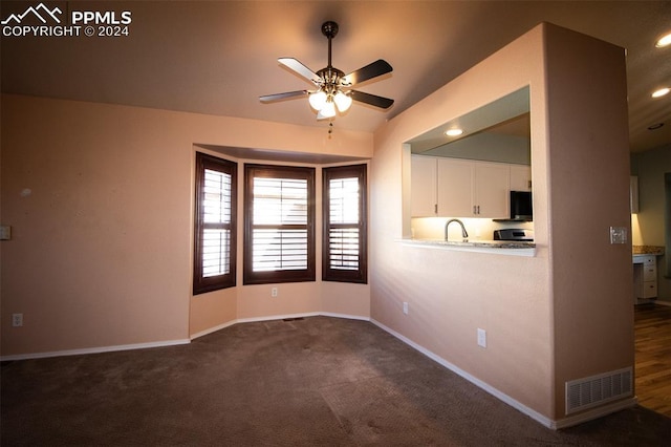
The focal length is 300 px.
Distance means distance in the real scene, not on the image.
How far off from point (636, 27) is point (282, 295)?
4447mm

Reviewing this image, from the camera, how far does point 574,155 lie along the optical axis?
2.07 m

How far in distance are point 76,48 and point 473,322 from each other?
3873 millimetres

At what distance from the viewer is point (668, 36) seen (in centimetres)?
232

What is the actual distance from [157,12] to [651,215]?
7.62 m

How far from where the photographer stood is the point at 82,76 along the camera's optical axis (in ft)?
8.93

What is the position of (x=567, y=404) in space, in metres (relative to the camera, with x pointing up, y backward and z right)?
(-1.19, -1.99, 1.53)

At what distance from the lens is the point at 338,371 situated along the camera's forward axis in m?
2.73

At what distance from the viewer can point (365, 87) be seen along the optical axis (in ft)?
9.84

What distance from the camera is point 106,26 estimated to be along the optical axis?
2156mm

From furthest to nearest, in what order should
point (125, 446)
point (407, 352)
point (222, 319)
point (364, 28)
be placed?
point (222, 319), point (407, 352), point (364, 28), point (125, 446)

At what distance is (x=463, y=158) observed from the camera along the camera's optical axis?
4379 mm

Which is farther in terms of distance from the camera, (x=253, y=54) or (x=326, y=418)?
(x=253, y=54)

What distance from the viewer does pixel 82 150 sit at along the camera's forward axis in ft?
10.5

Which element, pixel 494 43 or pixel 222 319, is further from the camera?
pixel 222 319

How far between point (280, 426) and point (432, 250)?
6.61 feet

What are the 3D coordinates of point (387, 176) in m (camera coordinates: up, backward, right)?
(0.61, -3.93, 0.67)

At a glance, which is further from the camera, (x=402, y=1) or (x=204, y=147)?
(x=204, y=147)

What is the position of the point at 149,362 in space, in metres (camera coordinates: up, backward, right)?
(-1.35, -2.94, -1.81)

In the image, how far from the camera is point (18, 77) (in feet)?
8.96

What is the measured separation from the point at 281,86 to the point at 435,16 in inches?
59.4

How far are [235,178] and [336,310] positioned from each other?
7.87ft

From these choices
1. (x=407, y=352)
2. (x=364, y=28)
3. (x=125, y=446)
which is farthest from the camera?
(x=407, y=352)
